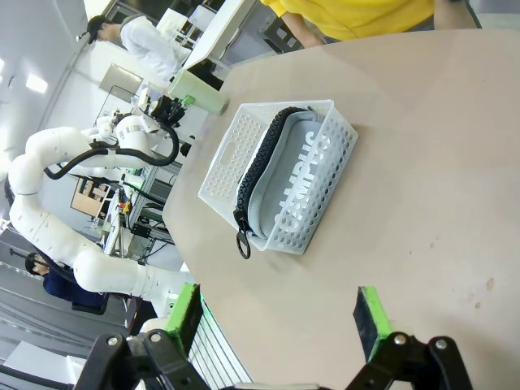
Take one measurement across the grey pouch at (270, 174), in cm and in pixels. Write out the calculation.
True span ≈ 21.6 cm
Edges: (237, 246), (301, 109)
Span in pixels = √((301 − 237)² + (246 − 109)²) = 151 px
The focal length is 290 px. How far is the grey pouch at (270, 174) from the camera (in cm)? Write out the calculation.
Depth = focal length × true span / span in pixels = 290 × 21.6 / 151 = 41.5 cm
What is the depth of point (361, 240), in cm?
33.9
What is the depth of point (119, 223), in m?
2.285
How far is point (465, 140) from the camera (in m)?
0.265
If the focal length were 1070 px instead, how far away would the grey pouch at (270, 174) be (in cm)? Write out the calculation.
Depth = focal length × true span / span in pixels = 1070 × 21.6 / 151 = 153.1 cm
